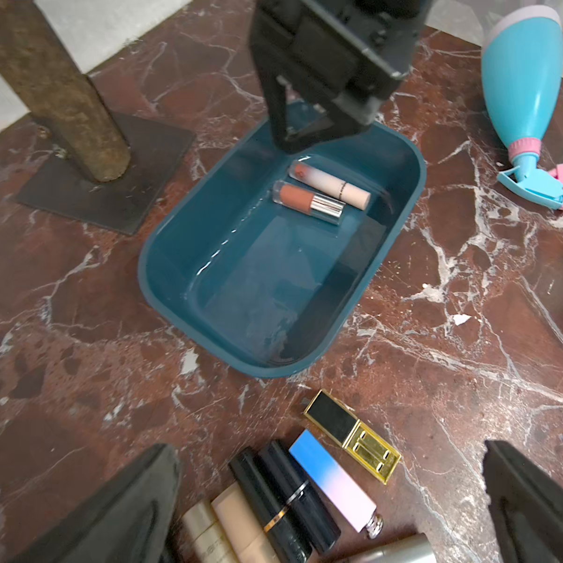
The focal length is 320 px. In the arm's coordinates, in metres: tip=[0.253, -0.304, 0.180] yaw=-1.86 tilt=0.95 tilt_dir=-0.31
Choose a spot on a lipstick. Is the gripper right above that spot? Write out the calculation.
Lipstick: at (287, 538)
Spot straight below the gripper: (322, 455)
Gap right in the picture ≈ -0.024 m
Gap up in the picture ≈ -0.047 m
Picture right, in the arm's axes = (cos(yaw), sin(yaw)) = (cos(-1.86), sin(-1.86)) = (-0.285, -0.958)
Picture up, in the arm's axes = (-sin(yaw), cos(yaw)) = (0.958, -0.285)
Move = gap right × picture right + gap up × picture up = -0.024 × (-0.285, -0.958) + (-0.047) × (0.958, -0.285) = (-0.038, 0.036) m
Target = tip + move = (0.253, -0.304) + (-0.038, 0.036) = (0.215, -0.268) m
Length of the move = √((-0.038)² + 0.036²) = 0.052 m
Lined up (within 0.02 m)? 0.052 ≥ 0.02, so no
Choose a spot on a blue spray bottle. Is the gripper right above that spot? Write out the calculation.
Blue spray bottle: at (522, 59)
Spot straight below the gripper: (322, 455)
Gap right in the picture ≈ 0.219 m
Gap up in the picture ≈ 0.362 m
Picture right, in the arm's axes = (cos(yaw), sin(yaw)) = (cos(-1.86), sin(-1.86)) = (-0.285, -0.958)
Picture up, in the arm's axes = (-sin(yaw), cos(yaw)) = (0.958, -0.285)
Move = gap right × picture right + gap up × picture up = 0.219 × (-0.285, -0.958) + 0.362 × (0.958, -0.285) = (0.284, -0.313) m
Target = tip + move = (0.253, -0.304) + (0.284, -0.313) = (0.537, -0.617) m
Length of the move = √(0.284² + (-0.313)²) = 0.423 m
Lined up (within 0.02 m)? 0.423 ≥ 0.02, so no
